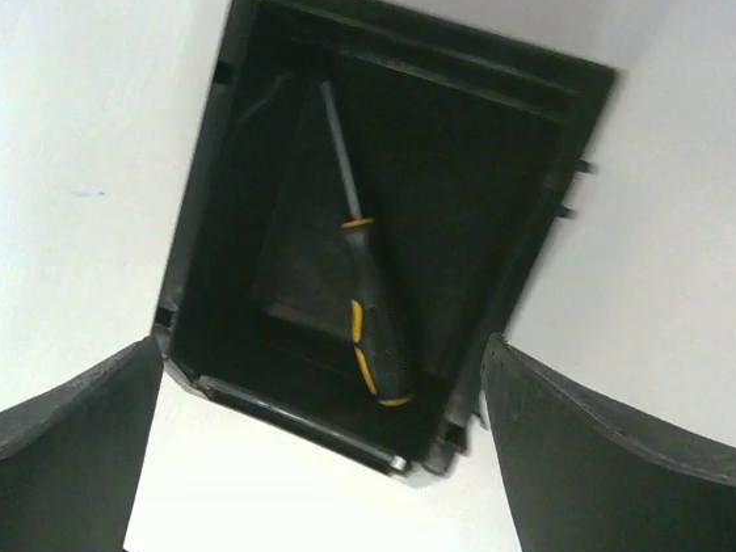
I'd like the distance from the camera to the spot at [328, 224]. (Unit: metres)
~0.26 m
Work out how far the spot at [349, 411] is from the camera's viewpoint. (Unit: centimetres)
~25 cm
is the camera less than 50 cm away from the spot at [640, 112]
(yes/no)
yes
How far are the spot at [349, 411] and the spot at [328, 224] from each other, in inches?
~3 in
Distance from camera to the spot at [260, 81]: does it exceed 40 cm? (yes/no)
no
